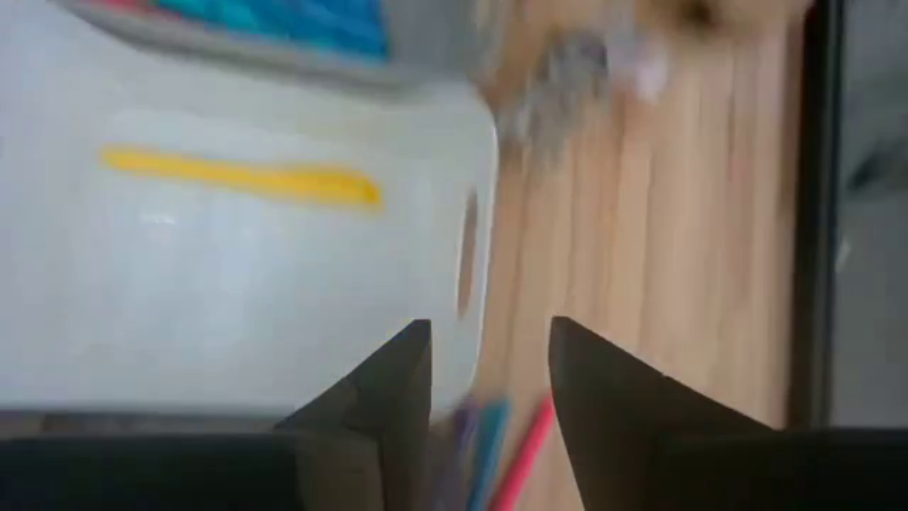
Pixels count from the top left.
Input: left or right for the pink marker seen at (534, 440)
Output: I'm going with right.
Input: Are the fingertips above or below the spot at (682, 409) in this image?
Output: In the image, the fingertips are above the spot at (682, 409).
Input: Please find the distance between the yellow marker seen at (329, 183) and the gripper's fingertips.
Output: 17.5 cm in a straight line.
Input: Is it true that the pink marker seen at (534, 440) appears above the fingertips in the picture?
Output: No.
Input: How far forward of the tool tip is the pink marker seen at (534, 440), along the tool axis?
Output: 13.1 cm along the approach axis.
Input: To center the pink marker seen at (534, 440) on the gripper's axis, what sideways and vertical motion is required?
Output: It's 4.1 cm right and 15.0 cm down.
